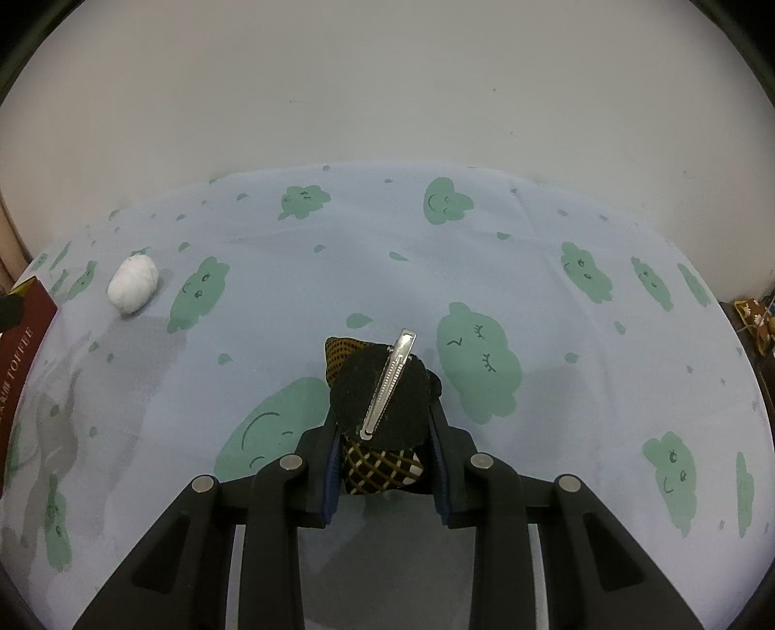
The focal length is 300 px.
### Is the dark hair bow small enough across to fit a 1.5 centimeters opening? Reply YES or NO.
NO

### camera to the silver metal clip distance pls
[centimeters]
9.8

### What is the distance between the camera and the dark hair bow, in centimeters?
9.3

